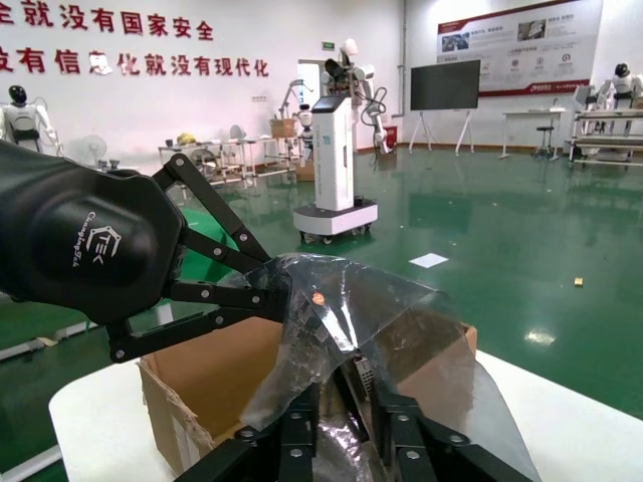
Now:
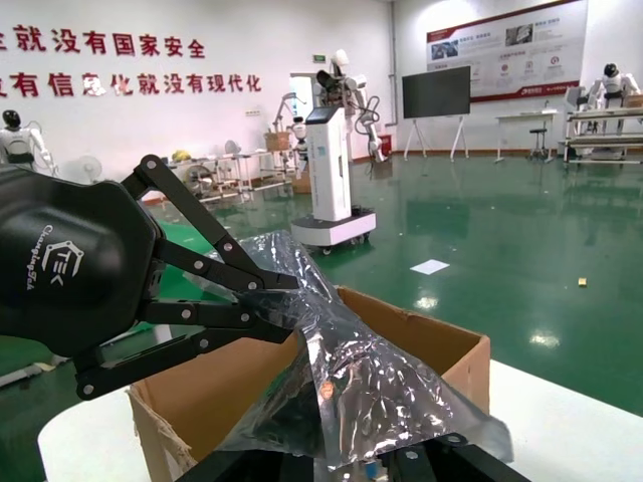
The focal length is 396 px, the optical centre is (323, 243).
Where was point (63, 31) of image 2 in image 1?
[71, 7]
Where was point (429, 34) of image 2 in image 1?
[440, 26]
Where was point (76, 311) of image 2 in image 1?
[113, 287]
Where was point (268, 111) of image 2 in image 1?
[275, 98]
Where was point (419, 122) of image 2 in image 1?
[426, 114]
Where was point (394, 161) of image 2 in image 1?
[399, 153]
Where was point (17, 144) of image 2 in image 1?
[23, 120]
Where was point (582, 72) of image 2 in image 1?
[593, 71]
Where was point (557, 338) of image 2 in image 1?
[550, 336]
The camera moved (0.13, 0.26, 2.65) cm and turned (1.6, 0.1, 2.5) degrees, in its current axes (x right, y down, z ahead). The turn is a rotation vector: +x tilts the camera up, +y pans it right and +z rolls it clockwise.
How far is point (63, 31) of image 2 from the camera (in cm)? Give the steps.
In image 1: (71, 7)
Lens distortion: small
Corrected for the turn = (71, 7) rotated by (-1.6, -0.1, -2.5) degrees = (64, 32)
Parallax in x = 64 - 63 = 1 px, too small to triangulate
Depth ~ 417.8 cm
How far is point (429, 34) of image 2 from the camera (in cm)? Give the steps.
In image 1: (440, 26)
Lens distortion: small
Corrected for the turn = (440, 26) rotated by (-1.6, -0.1, -2.5) degrees = (428, 35)
Parallax in x = 428 - 429 = -1 px, too small to triangulate
Depth ~ 601.4 cm
